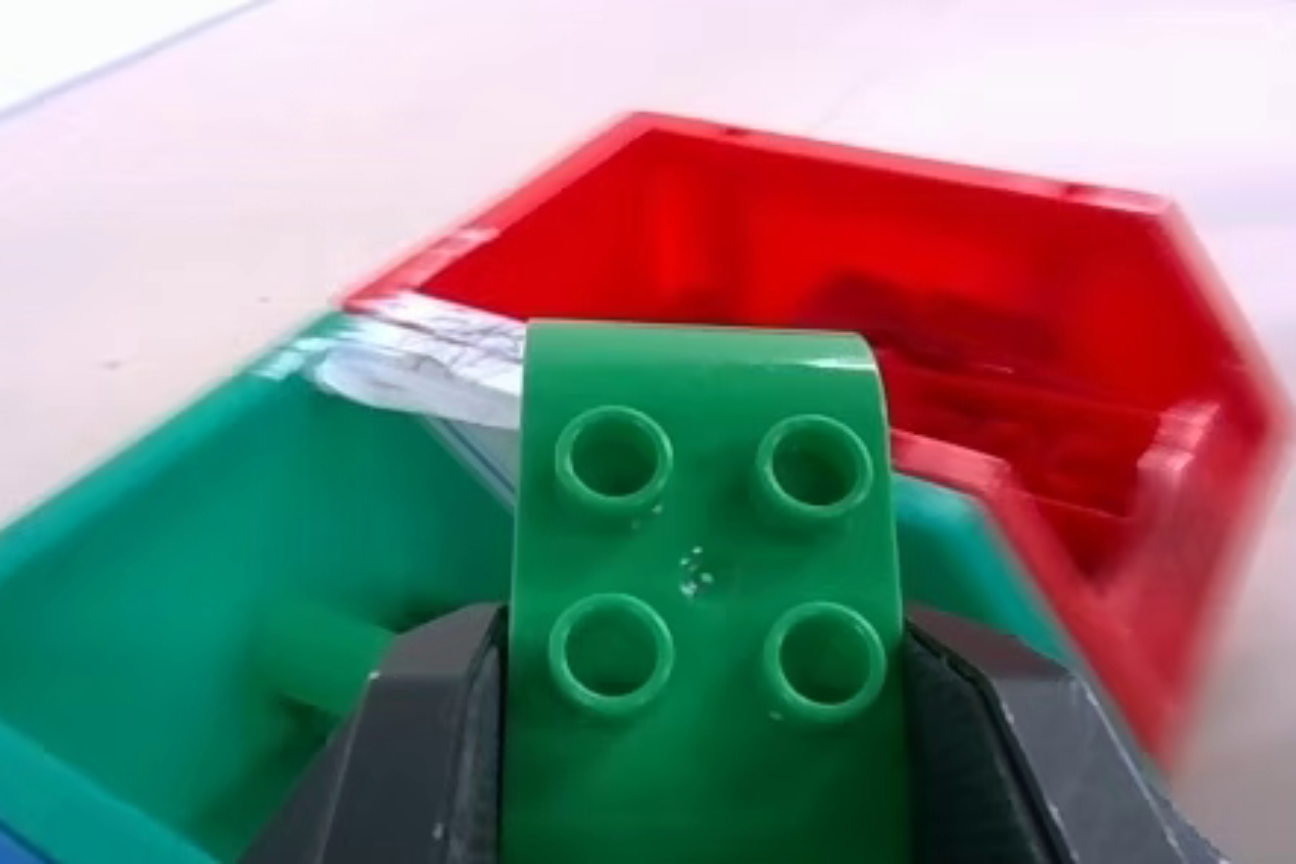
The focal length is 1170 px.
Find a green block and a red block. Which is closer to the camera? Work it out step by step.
Green block: at (703, 742), depth ≈ 9.0 cm
Red block: at (1074, 371), depth ≈ 27.3 cm
Compare the depths: 9.0 < 27.3
Closer to the camera: green block
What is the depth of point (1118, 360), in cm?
26.7
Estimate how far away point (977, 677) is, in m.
0.079
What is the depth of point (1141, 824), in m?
0.066
